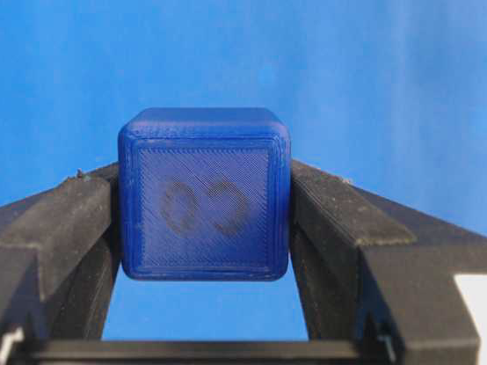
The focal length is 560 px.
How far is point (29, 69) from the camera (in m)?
0.353
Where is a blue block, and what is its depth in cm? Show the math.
Pixel: (205, 171)
Edge pixels: (119, 194), (288, 194)
Size in pixels = 288 - 119 = 169 px
Physical size ~ 4.0 cm
Distance = focal length * physical size / size in pixels = 560 * 4.0 / 169 = 13.3 cm
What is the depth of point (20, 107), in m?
0.355
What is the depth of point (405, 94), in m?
0.361
